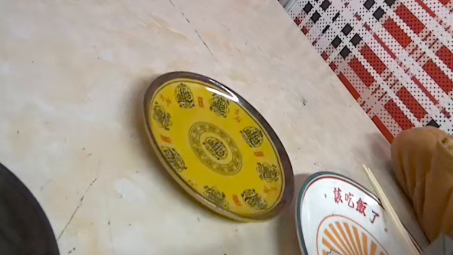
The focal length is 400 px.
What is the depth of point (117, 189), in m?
0.253
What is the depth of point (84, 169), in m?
0.247
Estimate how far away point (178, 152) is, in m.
0.310
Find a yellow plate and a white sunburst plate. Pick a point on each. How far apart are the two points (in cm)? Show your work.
Yellow plate: at (217, 147), depth ~ 34.9 cm
White sunburst plate: at (355, 250), depth ~ 37.5 cm
Difference across the image ~ 15.7 cm
Depth difference = 37.5 - 34.9 = 2.6 cm
Total distance = sqrt(difference across the image**2 + depth difference**2) = sqrt(15.7**2 + 2.6**2) = 15.9 cm
